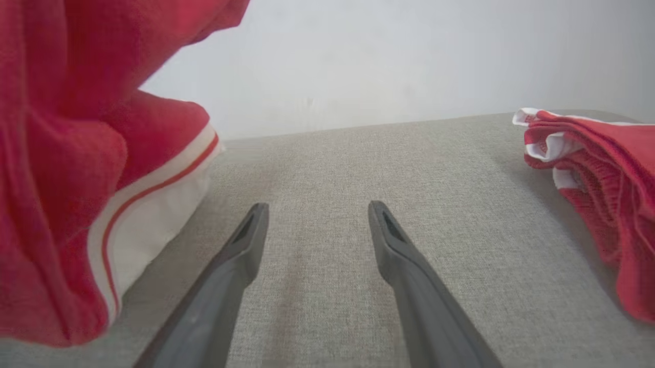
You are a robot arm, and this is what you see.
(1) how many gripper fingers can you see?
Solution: Two fingers
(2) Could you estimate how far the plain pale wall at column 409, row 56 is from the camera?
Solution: Roughly 0.383 meters from the viewpoint.
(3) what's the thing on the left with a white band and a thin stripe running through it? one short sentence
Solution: It's a piece of red cloth with white trim, possibly a garment.
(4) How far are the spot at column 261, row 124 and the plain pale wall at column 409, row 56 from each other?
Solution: Roughly 0.286 meters.
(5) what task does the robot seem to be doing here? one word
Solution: Folding
